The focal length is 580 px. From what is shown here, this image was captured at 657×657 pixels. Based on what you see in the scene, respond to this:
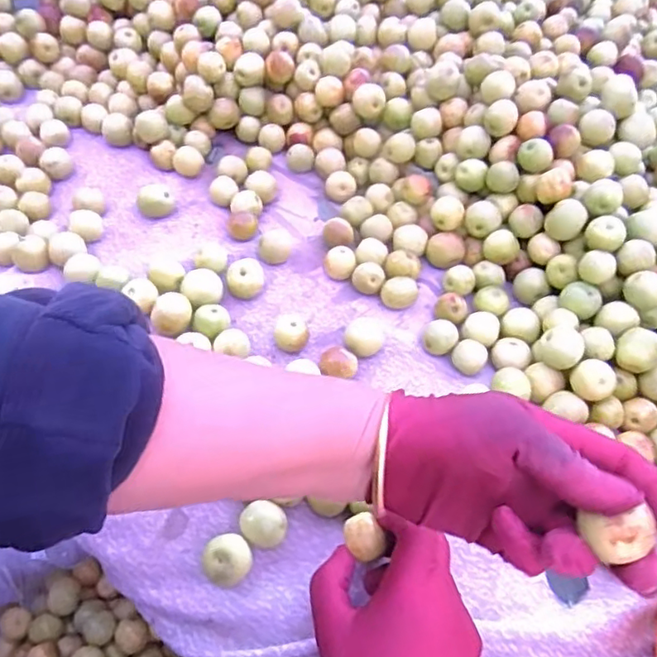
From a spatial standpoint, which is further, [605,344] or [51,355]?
[605,344]

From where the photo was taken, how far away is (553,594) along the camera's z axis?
38.3 centimetres

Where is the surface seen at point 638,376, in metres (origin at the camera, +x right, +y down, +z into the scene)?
(0.243, 0.038, 0.453)

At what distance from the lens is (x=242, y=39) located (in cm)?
61.2

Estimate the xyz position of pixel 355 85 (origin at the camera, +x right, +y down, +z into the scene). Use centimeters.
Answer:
(2.7, -24.7, 58.9)

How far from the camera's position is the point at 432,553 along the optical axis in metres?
0.323

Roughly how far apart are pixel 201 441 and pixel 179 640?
21.1cm

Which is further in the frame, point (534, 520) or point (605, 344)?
point (605, 344)

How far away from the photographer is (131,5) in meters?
0.654

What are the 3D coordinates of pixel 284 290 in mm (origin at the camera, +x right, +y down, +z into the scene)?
(-39, -33, 511)

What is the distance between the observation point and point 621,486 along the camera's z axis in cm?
24.7

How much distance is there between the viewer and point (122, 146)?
1.995ft

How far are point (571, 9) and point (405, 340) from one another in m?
0.486

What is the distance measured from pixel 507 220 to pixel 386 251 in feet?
0.375

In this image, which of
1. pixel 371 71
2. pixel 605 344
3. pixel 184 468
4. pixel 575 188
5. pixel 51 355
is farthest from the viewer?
pixel 371 71

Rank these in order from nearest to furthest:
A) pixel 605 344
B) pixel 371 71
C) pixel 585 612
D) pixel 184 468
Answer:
pixel 184 468
pixel 585 612
pixel 605 344
pixel 371 71

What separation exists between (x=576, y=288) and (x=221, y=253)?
29.9 centimetres

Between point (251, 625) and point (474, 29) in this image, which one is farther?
point (474, 29)

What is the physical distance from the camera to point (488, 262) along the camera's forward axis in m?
0.523

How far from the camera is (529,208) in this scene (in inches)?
20.67

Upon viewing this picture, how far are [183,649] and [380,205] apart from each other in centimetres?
40.4

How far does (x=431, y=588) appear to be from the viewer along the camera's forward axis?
31.4cm

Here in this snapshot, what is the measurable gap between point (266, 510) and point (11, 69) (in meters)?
0.558
